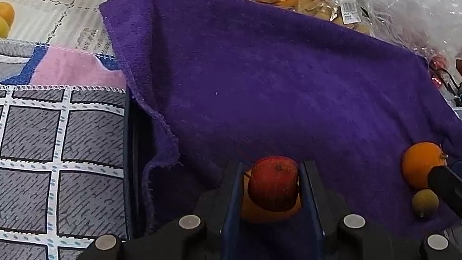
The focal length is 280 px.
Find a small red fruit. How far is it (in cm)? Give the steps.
Position in the image: (274, 175)
Edges: (273, 156), (273, 211)
Apparent size = 211 - 156 = 55 px
Physical size ≈ 2.4 cm
Distance from the camera = focal length * physical size / apparent size = 280 * 2.4 / 55 = 12.2 cm
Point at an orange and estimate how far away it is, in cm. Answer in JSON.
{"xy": [422, 156], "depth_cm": 20.6}
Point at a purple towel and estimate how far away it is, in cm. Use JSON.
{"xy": [236, 79], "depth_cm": 20.5}
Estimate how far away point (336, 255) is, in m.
0.07
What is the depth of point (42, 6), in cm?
16.1
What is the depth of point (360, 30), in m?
0.33
